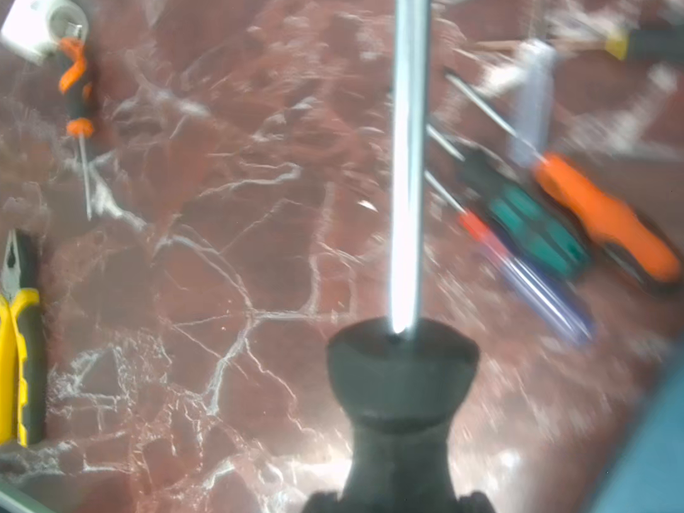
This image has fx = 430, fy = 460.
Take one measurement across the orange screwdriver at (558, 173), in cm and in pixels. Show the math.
Physical size ~ 19.4 cm
Opposite edges: (447, 70), (678, 285)
Size in the image = sqrt((678 - 447)**2 + (285 - 70)**2) = 316 px
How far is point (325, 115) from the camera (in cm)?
32.5
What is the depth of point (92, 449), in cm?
35.5
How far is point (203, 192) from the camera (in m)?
0.349
